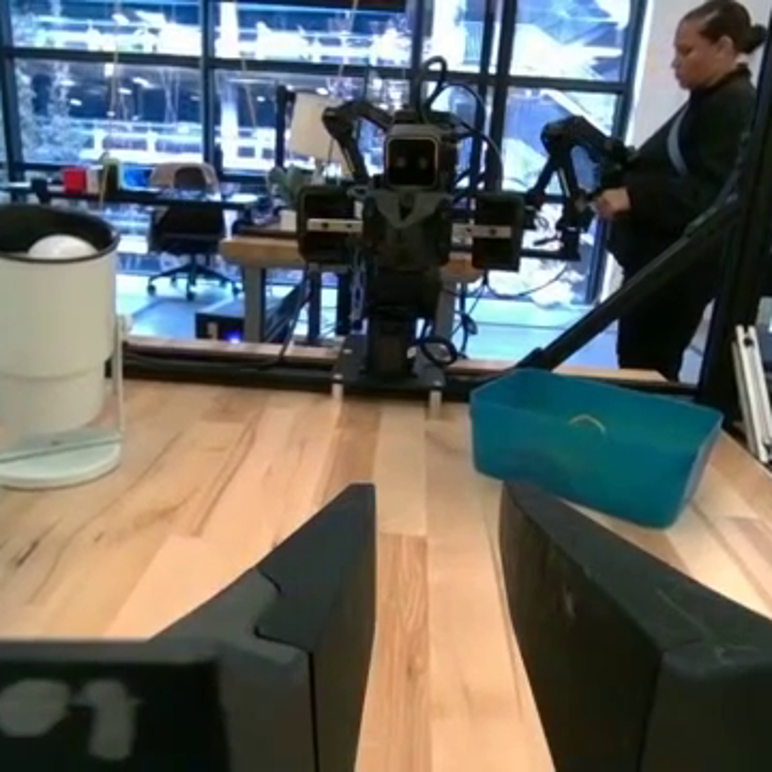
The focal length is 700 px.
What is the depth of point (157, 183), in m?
4.097
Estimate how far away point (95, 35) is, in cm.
396.5
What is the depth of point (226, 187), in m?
4.197
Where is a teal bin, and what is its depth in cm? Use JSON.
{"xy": [607, 442], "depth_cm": 52.1}
